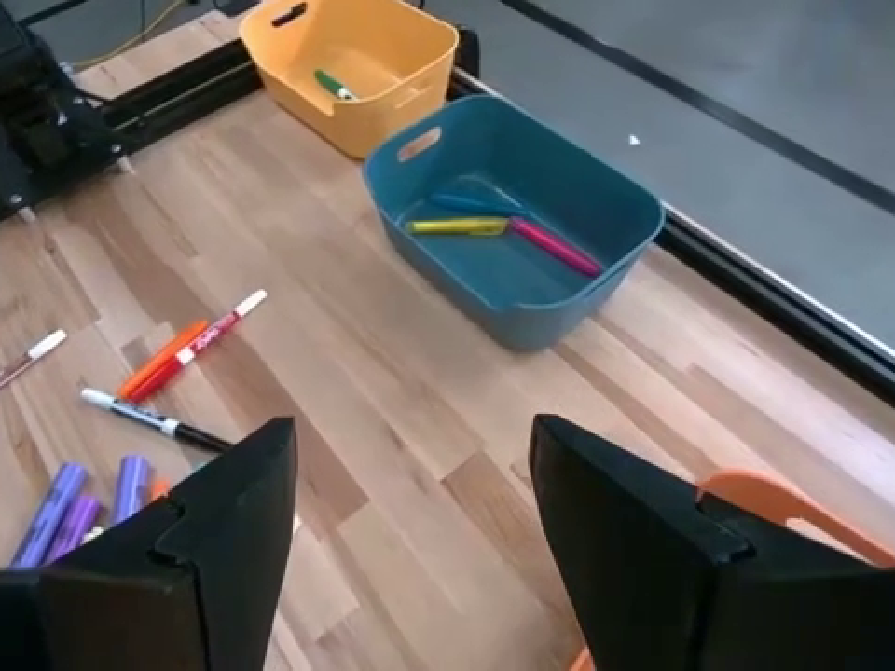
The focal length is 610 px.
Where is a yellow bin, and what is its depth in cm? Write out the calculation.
Position in the image: (375, 43)
Edges: (261, 79), (448, 79)
Span in the image = 448 - 261 = 187 px
True span ≈ 19.2 cm
Depth = focal length · true span / span in the image = 610 · 19.2 / 187 = 62.6 cm
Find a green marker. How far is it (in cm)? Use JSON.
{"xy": [329, 82], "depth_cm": 65.9}
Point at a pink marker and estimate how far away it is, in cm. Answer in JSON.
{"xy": [549, 241], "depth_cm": 50.2}
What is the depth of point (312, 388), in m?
0.46
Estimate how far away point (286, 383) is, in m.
0.47
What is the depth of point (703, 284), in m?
0.48
